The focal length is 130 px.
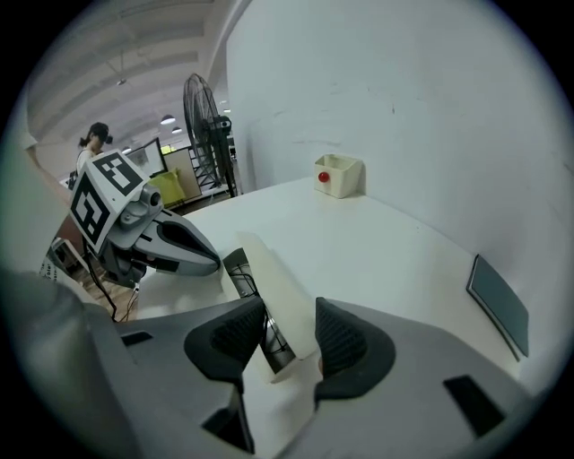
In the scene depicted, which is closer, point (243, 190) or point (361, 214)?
point (361, 214)

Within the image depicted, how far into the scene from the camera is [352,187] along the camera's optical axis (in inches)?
15.67

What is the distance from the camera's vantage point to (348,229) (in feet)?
0.92

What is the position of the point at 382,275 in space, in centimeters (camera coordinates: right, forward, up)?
(15.0, 18.7, -7.4)

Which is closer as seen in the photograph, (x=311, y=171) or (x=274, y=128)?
(x=311, y=171)

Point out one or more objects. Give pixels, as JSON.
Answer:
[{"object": "lid", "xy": [273, 288]}]

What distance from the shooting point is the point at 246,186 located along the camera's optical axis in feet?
5.15

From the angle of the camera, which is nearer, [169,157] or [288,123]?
[288,123]

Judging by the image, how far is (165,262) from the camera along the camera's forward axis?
11.8 cm

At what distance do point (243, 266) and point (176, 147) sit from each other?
6211 mm

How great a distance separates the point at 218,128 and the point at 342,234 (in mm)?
1110

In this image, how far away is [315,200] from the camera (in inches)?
15.37

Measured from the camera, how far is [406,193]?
0.980 ft

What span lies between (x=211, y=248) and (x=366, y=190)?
1.501ft

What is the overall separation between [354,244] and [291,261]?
127 mm

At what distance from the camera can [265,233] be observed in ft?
0.93

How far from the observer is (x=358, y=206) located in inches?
13.91

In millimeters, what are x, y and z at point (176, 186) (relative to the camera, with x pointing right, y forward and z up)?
(-1780, 1735, 687)
